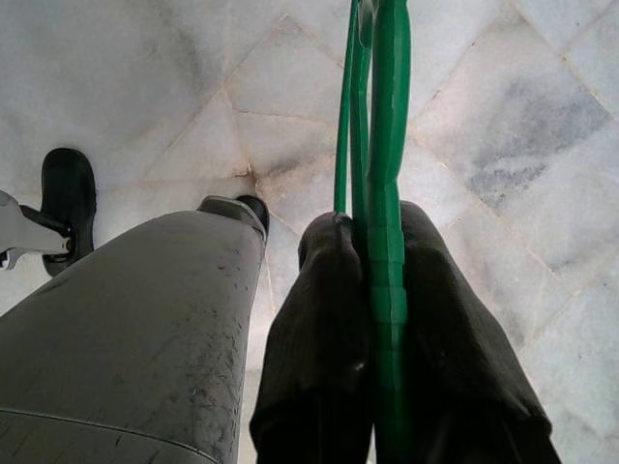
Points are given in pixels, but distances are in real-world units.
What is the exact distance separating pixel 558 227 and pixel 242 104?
0.547 m

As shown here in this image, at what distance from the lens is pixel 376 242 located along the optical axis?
0.214ft

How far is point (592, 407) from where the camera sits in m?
0.708

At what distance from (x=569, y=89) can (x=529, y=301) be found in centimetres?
34.7

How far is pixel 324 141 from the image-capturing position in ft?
1.925

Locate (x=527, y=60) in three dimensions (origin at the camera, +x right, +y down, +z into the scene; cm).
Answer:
(33.4, -25.5, 59.7)

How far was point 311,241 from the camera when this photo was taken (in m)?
0.074

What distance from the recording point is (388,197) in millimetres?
67

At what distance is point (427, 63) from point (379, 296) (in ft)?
1.975

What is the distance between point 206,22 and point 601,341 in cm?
83.9

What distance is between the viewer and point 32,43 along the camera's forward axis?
0.547 meters

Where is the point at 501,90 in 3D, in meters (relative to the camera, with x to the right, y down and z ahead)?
(0.295, -0.210, 0.600)

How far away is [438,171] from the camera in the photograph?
0.608 metres

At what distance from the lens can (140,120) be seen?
22.42 inches
